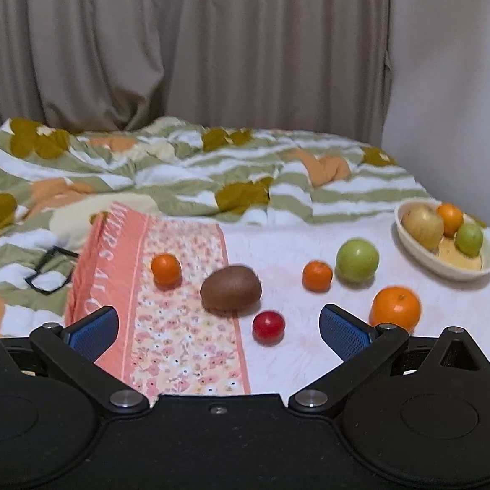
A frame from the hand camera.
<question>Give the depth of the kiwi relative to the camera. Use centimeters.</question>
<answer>31.6 centimetres</answer>
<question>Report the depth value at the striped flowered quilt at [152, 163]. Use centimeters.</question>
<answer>96.3 centimetres</answer>
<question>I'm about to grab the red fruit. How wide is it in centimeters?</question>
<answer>3.3 centimetres</answer>
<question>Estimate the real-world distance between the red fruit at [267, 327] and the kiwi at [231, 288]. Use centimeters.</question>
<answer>5.5 centimetres</answer>
